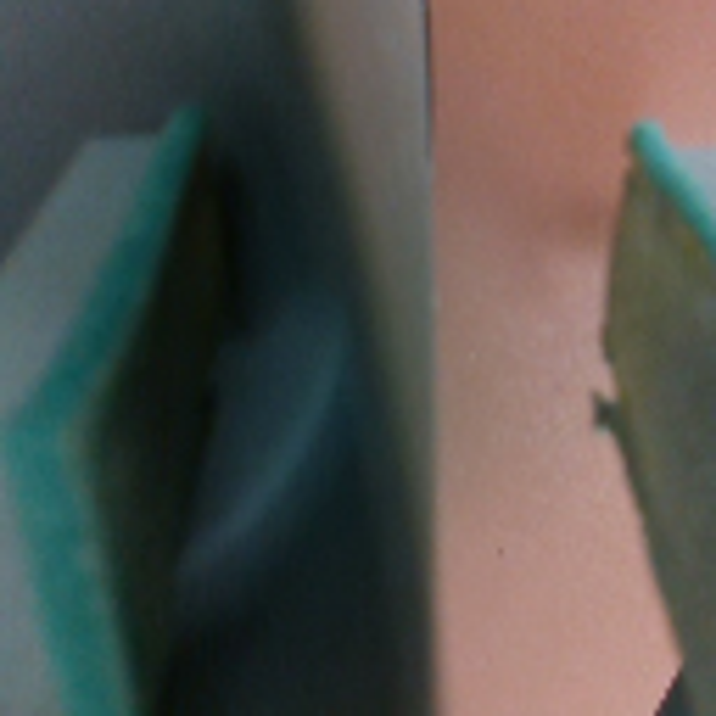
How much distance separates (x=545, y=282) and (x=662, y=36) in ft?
0.099

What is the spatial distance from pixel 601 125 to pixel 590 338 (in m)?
0.026

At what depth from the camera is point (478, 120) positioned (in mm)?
98

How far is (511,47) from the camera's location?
0.094 metres

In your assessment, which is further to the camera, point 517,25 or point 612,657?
point 612,657

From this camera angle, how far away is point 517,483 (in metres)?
0.123

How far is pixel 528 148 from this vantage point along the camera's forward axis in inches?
3.92

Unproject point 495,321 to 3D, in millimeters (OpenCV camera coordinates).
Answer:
(22, -5, 110)

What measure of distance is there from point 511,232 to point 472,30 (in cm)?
2.3

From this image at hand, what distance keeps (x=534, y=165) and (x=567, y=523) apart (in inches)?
2.09

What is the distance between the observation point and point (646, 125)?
0.100 m

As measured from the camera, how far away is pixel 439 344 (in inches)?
4.34

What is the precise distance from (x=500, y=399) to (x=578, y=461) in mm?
18

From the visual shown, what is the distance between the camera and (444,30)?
92 mm

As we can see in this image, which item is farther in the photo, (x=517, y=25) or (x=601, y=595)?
(x=601, y=595)

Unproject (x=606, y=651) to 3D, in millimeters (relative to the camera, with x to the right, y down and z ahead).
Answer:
(51, 44, 141)

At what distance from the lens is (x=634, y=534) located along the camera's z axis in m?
0.129

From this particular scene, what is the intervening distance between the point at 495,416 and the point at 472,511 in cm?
1.5

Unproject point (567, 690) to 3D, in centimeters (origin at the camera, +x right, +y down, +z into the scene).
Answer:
(4.4, 5.1, 14.4)

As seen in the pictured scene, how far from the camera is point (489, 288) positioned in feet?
0.353
